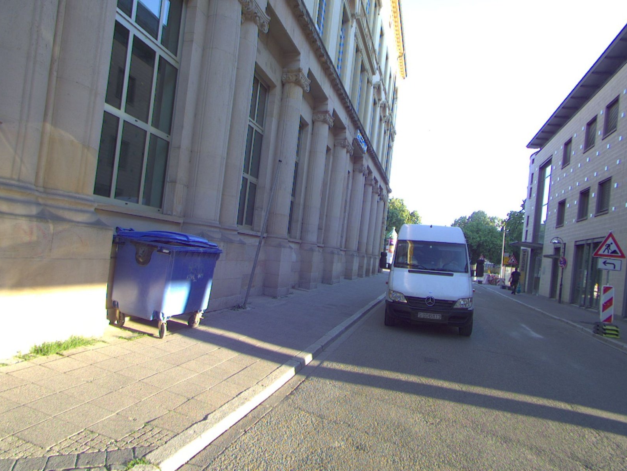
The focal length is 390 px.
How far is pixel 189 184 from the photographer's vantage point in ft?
23.1

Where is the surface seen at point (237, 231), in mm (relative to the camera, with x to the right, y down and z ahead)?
(-1563, -71, 7958)

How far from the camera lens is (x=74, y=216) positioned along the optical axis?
4.22 meters

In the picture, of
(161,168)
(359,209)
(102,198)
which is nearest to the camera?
(102,198)

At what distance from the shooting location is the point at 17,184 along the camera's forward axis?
144 inches

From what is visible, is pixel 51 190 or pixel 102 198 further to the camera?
pixel 102 198

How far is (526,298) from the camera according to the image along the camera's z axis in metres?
24.5

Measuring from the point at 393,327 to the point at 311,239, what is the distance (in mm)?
5284

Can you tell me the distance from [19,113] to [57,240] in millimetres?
1213

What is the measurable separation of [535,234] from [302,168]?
79.3 ft

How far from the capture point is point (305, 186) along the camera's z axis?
13.5 metres

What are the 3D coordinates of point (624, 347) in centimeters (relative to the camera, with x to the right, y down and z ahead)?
(779, 269, 968)

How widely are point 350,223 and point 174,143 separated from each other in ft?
47.4

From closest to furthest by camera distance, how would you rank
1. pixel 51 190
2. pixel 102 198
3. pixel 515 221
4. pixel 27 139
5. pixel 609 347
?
pixel 27 139 → pixel 51 190 → pixel 102 198 → pixel 609 347 → pixel 515 221

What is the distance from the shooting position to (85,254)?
4.38 m

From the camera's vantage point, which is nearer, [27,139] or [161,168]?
[27,139]

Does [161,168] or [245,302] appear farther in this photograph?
[245,302]

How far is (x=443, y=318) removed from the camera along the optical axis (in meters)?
7.89

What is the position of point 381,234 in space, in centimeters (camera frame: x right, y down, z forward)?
(588, -7, 3368)

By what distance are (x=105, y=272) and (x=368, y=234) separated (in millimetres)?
22807

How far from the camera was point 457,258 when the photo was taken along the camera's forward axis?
9.95m

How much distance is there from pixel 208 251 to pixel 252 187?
16.4ft

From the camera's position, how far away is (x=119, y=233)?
17.2ft
